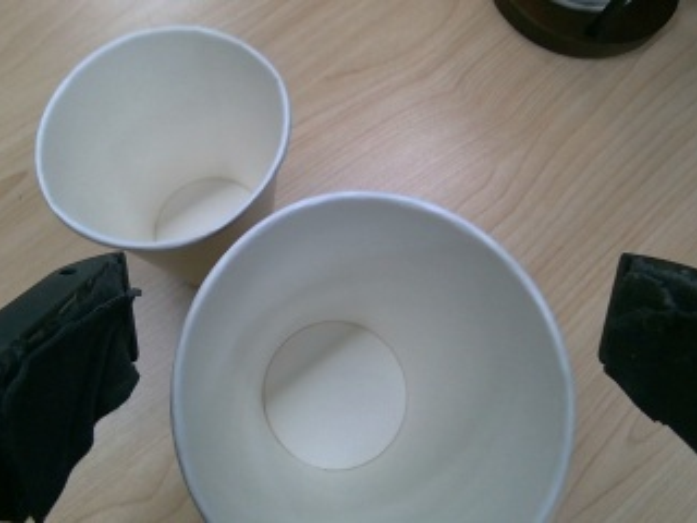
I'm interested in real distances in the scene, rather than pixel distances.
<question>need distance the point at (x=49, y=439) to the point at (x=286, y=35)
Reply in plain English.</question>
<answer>Straight-line distance, the point at (x=49, y=439) to the point at (x=286, y=35): 9.8 inches.</answer>
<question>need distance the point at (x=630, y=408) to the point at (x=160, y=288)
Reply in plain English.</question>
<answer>Straight-line distance, the point at (x=630, y=408) to the point at (x=160, y=288): 8.6 inches.</answer>
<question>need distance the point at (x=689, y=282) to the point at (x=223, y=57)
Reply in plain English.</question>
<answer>Straight-line distance, the point at (x=689, y=282) to the point at (x=223, y=57): 5.5 inches.</answer>
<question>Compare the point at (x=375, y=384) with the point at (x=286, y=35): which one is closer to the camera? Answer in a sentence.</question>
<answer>For the point at (x=375, y=384) versus the point at (x=286, y=35), closer to the camera is the point at (x=375, y=384).</answer>
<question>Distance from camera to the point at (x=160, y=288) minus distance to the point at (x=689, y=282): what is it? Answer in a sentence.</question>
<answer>Seen from the camera, the point at (x=160, y=288) lies further off than the point at (x=689, y=282) by about 5.5 inches.</answer>
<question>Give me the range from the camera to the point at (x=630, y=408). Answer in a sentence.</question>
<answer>As far as I can tell, the point at (x=630, y=408) is 8.5 inches from the camera.</answer>
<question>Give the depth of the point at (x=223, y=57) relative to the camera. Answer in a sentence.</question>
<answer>Along the camera's viewing axis, the point at (x=223, y=57) is 6.0 inches out.</answer>
